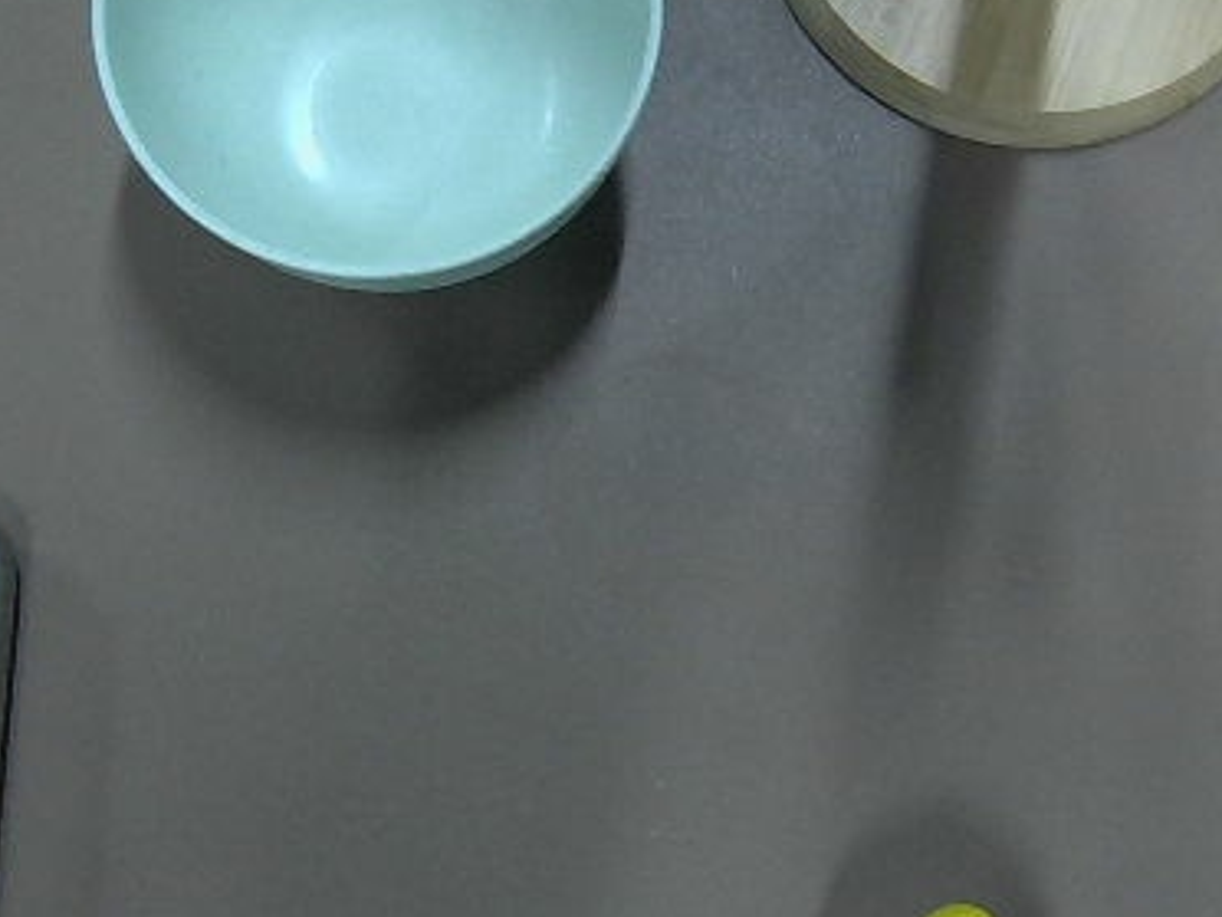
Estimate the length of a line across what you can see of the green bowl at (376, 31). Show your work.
Real size ≈ 13.0 cm
Edges: (96, 54), (655, 54)
Size in pixels = 655 - 96 = 559 px
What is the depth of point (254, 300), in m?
0.405
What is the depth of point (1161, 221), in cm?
41.2
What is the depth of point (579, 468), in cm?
40.0
